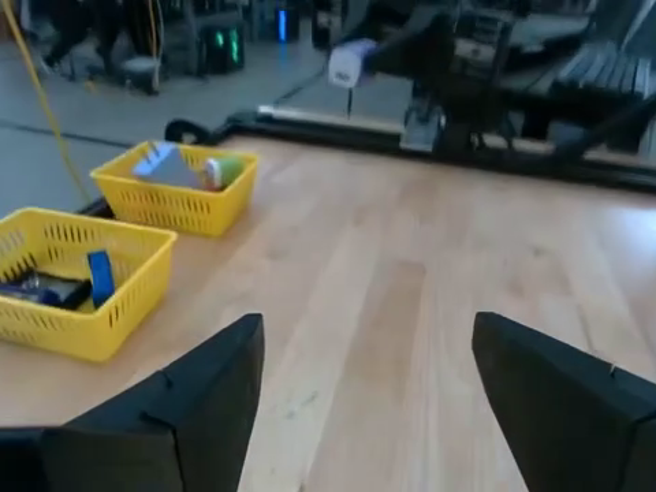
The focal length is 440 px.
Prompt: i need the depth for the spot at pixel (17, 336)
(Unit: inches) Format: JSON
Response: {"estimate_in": 12.4}

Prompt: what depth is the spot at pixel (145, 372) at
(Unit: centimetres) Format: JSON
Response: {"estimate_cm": 30.9}

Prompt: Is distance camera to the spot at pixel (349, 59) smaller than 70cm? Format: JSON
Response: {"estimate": true}

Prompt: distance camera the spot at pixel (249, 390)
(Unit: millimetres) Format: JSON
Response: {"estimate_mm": 91}

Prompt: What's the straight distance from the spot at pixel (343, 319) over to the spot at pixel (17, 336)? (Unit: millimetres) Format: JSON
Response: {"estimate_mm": 243}

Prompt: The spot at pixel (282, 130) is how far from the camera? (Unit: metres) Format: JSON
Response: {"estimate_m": 0.723}

